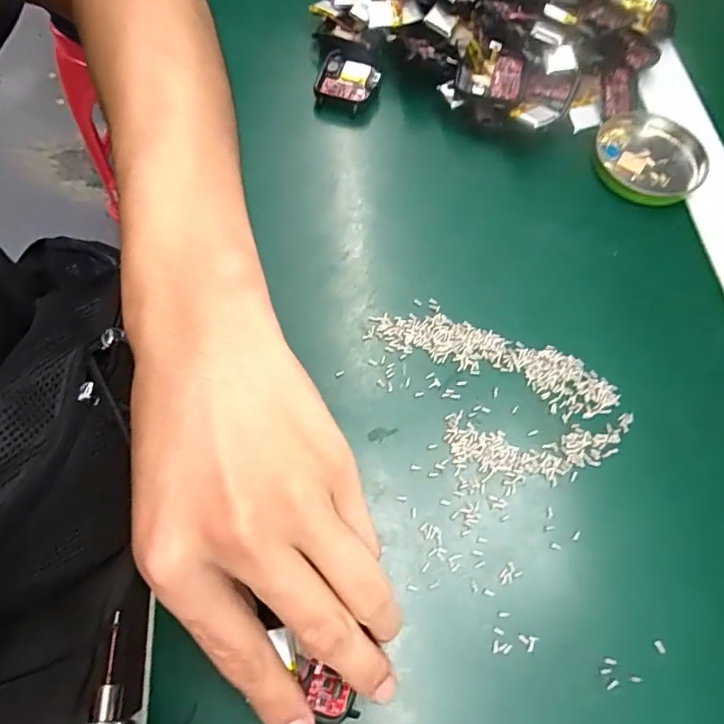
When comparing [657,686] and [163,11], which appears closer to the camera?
[657,686]

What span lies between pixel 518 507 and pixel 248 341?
142mm

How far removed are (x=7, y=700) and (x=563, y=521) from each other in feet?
1.041

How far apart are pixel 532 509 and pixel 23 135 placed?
1.580m

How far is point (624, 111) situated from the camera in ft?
1.070

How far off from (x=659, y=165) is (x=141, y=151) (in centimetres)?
29.6

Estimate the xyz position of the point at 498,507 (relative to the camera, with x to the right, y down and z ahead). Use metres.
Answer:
(0.061, 0.066, 0.233)

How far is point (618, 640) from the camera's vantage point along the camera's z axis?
21.4 centimetres

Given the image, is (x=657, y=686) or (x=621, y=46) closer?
(x=657, y=686)

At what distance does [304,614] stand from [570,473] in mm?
142

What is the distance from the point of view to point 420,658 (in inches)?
8.28

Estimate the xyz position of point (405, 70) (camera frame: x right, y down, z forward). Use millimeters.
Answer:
(27, -185, 326)

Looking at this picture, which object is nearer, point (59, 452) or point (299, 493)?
point (299, 493)

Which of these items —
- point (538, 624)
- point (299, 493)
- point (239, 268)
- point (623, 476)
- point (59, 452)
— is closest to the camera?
point (299, 493)

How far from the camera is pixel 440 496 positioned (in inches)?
9.24

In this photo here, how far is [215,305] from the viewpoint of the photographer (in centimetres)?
18.5

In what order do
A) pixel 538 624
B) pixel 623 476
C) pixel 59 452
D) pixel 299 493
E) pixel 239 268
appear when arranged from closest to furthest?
pixel 299 493 < pixel 239 268 < pixel 538 624 < pixel 623 476 < pixel 59 452

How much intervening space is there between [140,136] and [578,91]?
0.258m

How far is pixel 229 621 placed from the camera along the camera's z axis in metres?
0.162

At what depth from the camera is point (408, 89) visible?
0.333 meters

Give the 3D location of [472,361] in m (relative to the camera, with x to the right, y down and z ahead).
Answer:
(0.056, 0.000, 0.261)

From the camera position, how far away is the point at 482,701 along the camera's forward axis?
20.4 centimetres

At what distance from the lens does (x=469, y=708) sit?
0.204 meters
